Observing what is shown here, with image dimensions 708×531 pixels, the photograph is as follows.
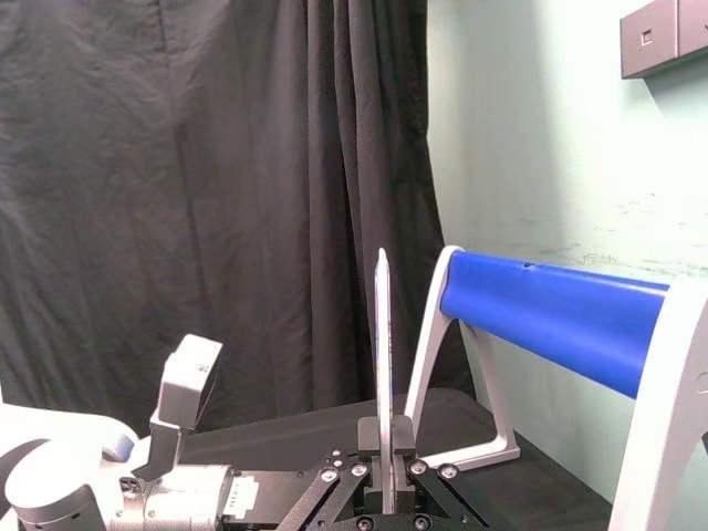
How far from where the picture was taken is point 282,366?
1.127 m

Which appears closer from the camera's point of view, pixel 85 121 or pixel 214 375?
pixel 214 375

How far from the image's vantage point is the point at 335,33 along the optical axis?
2.962ft

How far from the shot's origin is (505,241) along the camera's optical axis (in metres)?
1.016

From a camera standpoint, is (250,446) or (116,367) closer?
(250,446)

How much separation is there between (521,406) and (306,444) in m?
0.627

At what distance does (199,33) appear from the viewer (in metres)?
1.092

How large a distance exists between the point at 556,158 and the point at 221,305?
0.880 m

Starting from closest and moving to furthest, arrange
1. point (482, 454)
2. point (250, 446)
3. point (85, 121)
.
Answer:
1. point (482, 454)
2. point (250, 446)
3. point (85, 121)

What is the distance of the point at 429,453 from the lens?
1.882 ft

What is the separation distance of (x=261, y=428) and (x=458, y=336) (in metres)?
0.602

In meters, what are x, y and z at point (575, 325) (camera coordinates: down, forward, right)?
(0.037, 0.301, 0.151)

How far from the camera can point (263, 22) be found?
108.2cm

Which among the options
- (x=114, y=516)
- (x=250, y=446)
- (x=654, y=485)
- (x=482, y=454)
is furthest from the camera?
(x=250, y=446)

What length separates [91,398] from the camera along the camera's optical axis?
123.5 cm

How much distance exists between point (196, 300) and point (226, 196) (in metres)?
0.294

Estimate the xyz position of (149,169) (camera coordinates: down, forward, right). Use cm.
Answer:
(-27.2, 114.7, -55.2)

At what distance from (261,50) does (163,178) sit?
41.8 cm

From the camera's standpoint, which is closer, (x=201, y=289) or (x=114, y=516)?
(x=114, y=516)

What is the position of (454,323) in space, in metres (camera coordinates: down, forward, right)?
(0.131, 1.115, 0.244)

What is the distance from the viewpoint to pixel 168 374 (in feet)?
0.795

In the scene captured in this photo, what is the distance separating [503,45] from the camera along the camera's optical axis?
920 mm

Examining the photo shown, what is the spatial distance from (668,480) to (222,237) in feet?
3.547
